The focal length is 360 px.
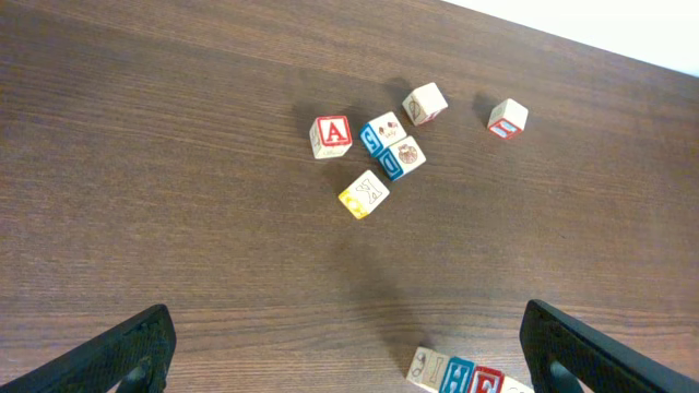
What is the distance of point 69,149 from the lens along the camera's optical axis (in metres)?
0.284

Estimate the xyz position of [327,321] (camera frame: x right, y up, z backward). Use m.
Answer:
(-0.021, -0.110, -0.313)

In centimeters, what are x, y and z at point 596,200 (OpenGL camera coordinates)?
(32.8, -0.4, -46.7)

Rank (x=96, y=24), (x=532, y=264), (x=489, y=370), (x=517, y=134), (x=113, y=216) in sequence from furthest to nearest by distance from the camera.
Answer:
(x=517, y=134)
(x=532, y=264)
(x=96, y=24)
(x=113, y=216)
(x=489, y=370)

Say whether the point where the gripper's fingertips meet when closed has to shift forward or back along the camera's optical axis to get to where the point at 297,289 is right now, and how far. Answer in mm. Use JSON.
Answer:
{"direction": "forward", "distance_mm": 217}

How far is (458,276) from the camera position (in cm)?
36.8

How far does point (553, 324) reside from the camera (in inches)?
3.24

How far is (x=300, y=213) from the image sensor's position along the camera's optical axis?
13.08 inches

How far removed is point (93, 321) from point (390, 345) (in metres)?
0.240

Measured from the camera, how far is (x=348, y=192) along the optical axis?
1.060ft

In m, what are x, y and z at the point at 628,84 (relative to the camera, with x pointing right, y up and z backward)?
(0.446, 0.180, -0.562)

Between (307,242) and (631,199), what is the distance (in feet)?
1.525

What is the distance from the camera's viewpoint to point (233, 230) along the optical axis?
30.8cm

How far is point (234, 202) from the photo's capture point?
1.034 ft

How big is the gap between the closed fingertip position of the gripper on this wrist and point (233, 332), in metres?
0.227

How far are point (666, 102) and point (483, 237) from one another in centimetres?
47.2

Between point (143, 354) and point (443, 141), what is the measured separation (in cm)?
37.7

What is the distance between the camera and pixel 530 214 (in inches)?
16.64

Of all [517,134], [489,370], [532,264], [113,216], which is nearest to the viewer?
[489,370]

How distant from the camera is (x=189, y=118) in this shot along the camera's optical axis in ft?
1.059

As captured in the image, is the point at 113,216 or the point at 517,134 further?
the point at 517,134

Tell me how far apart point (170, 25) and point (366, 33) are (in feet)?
0.685

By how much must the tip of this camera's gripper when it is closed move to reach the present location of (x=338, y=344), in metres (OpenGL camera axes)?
(-0.010, -0.096, -0.216)

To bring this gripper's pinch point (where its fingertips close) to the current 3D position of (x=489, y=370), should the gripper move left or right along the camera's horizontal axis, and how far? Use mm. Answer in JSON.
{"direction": "right", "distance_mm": 92}

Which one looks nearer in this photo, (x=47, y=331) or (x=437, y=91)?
(x=47, y=331)

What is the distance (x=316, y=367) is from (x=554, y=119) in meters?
0.438

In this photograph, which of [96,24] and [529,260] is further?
[529,260]
